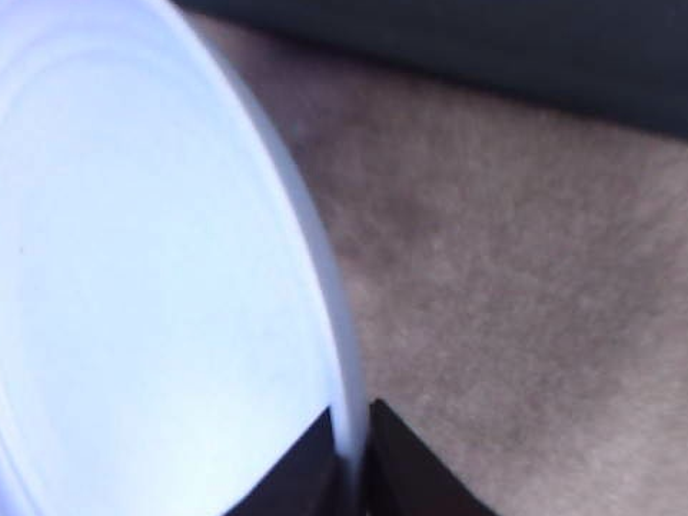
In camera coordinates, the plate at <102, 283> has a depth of 7 in.
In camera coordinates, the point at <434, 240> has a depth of 9 in.
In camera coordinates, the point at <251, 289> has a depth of 5 in.
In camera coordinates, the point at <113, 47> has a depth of 6 in.
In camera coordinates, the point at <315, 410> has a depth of 5 in.
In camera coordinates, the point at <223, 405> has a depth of 6 in.
